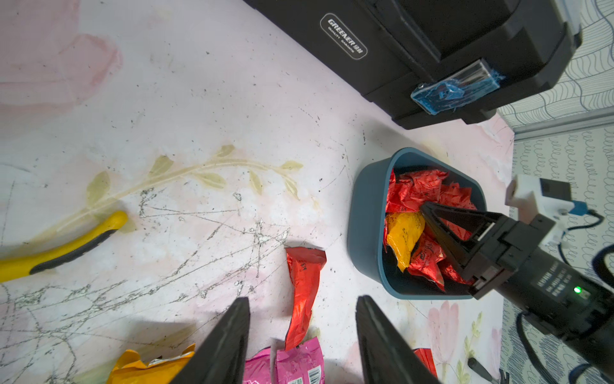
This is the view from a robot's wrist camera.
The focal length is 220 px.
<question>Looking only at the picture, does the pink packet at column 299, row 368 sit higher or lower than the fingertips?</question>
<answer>lower</answer>
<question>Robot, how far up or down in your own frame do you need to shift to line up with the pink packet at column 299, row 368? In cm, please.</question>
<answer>down by 16.9 cm</answer>
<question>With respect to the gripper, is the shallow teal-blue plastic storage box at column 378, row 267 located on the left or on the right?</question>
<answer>right</answer>
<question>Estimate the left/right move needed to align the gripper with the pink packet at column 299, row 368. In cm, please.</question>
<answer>left by 0.3 cm</answer>
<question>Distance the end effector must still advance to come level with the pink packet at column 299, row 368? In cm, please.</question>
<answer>5.6 cm</answer>
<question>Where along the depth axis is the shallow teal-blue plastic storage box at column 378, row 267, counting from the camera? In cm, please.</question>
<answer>22.6 cm</answer>
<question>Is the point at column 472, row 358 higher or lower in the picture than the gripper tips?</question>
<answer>lower</answer>
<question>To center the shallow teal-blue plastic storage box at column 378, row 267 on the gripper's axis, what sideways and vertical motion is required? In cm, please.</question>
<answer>right by 8.0 cm; down by 8.4 cm</answer>
